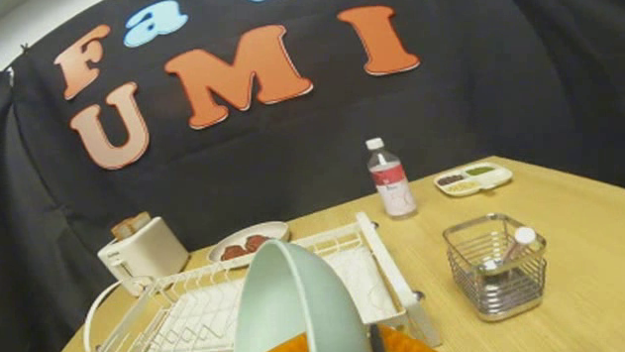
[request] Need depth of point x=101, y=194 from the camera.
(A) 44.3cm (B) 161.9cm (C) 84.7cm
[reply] C
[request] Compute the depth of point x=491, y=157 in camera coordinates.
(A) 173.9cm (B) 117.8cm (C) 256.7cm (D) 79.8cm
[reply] D
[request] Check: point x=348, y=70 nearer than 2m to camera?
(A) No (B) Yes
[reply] B
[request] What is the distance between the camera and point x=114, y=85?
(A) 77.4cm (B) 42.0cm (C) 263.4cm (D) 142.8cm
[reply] A
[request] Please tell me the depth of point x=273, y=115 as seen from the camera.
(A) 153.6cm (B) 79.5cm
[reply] B
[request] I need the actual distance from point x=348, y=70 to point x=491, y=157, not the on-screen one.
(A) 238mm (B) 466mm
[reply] B
